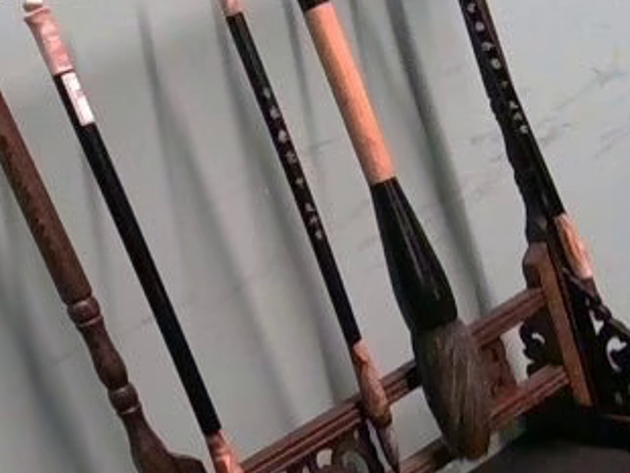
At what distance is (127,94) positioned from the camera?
36.0 centimetres

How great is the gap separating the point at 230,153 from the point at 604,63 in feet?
0.825

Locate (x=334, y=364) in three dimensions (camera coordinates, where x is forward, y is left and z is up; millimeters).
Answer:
(423, -9, -67)

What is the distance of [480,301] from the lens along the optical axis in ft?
1.545

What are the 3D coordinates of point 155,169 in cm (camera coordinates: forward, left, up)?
(37.0, 7.4, 3.1)

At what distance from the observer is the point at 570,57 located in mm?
498

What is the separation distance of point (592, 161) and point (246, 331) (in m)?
0.241

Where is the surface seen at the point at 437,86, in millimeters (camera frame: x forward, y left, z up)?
(448, -63, 78)

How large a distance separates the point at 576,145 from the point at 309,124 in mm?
181

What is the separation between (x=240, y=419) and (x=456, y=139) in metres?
0.194

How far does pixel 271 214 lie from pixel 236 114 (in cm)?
5.1

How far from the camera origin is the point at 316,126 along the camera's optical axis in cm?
40.5

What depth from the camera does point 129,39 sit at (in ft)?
1.176

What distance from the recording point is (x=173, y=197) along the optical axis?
376 millimetres

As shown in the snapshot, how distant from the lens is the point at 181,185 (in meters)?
0.377

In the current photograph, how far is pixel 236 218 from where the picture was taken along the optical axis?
0.392 metres

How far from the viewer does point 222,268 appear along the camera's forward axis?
39.1 centimetres
